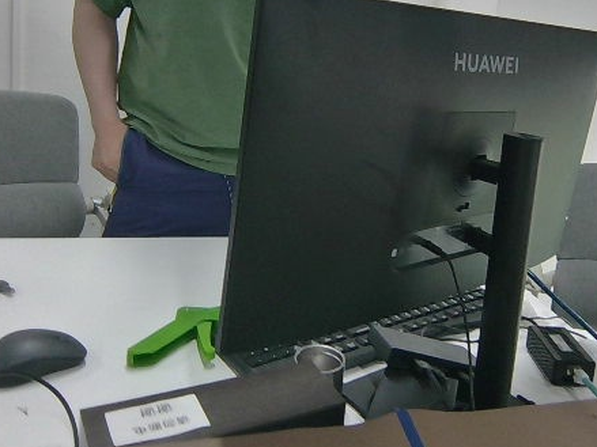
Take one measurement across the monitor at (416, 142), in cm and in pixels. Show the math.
Physical size ~ 31.3 cm
Endpoints: (394, 312), (435, 8)
Apparent size = sqrt((435 - 394)**2 + (312 - 8)**2) = 307 px
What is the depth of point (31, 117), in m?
1.670
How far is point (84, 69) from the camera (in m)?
1.178
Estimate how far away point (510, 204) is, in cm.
61.4
